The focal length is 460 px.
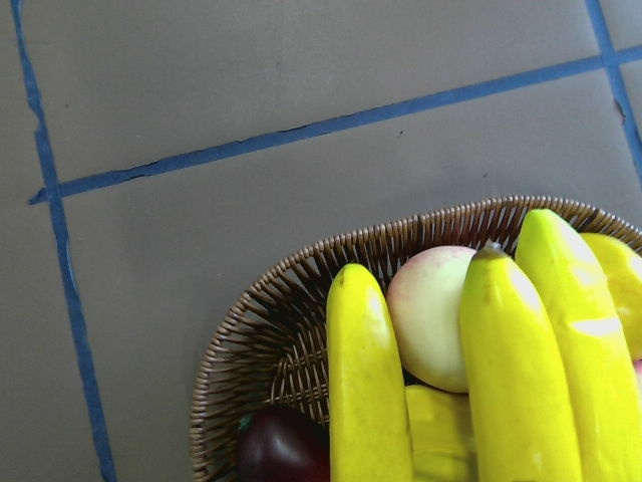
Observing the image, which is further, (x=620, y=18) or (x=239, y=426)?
(x=620, y=18)

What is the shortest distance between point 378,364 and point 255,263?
0.122 meters

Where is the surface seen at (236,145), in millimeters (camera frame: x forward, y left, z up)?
(322, 60, 66)

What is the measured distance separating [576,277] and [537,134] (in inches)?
5.84

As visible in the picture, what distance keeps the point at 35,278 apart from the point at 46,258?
0.015 metres

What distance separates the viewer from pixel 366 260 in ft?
0.944

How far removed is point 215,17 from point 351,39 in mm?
98

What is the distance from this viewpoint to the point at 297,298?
0.957 feet

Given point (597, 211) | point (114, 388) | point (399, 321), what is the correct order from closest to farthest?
point (399, 321) < point (597, 211) < point (114, 388)

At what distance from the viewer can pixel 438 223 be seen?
0.900 feet

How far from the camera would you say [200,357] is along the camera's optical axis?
310mm

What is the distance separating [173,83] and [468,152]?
8.37 inches

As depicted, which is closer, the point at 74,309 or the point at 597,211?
the point at 597,211

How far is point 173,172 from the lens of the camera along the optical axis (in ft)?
1.052

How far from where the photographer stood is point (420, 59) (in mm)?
329

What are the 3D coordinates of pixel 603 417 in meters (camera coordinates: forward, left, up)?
(0.202, -0.123, -0.078)

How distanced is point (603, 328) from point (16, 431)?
13.98 inches

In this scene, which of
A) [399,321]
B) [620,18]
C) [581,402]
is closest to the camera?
[581,402]

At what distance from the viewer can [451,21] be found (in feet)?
1.086

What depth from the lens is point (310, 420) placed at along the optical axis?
0.271 metres

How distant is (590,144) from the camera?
1.066ft

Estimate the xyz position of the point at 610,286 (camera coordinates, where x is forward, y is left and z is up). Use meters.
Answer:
(0.236, -0.147, -0.024)
